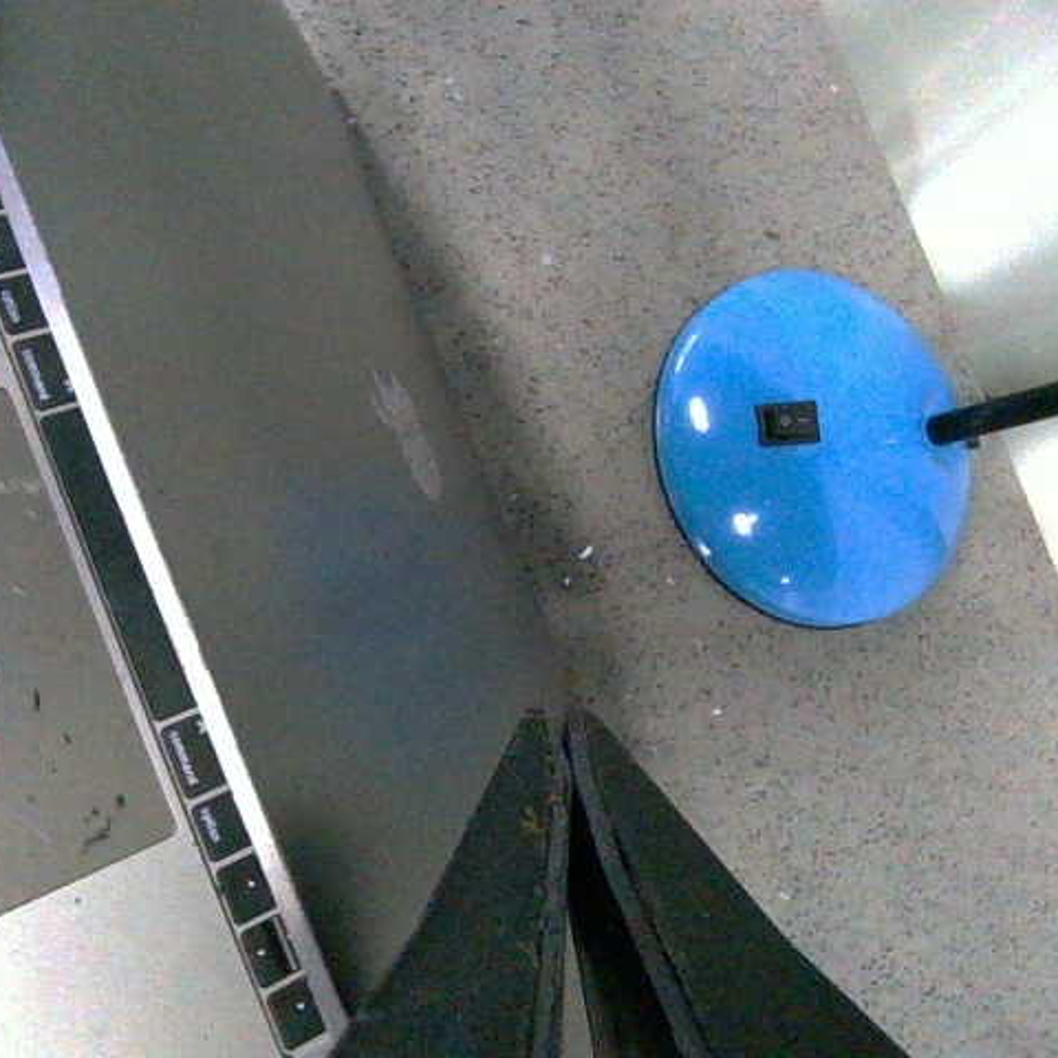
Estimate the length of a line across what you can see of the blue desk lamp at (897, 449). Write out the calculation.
True size ≈ 11.5 cm
Opposite edges: (856, 624), (923, 341)
Apparent size = √((923 - 856)² + (624 - 341)²) = 291 px
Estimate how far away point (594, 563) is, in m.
0.307
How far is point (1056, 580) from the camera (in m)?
0.373
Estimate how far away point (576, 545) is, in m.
0.306
